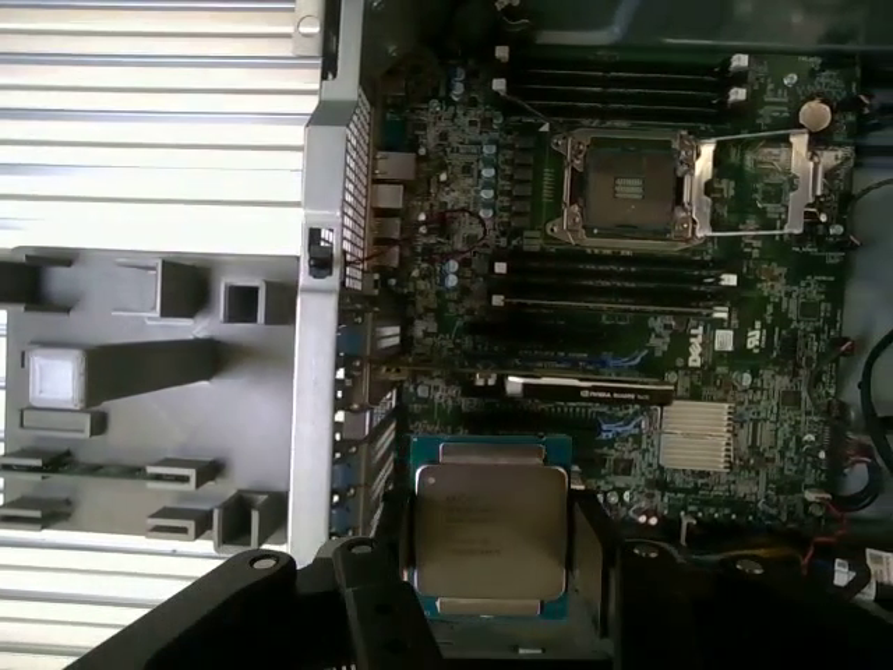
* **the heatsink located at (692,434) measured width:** 5cm
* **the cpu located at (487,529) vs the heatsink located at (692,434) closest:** the cpu
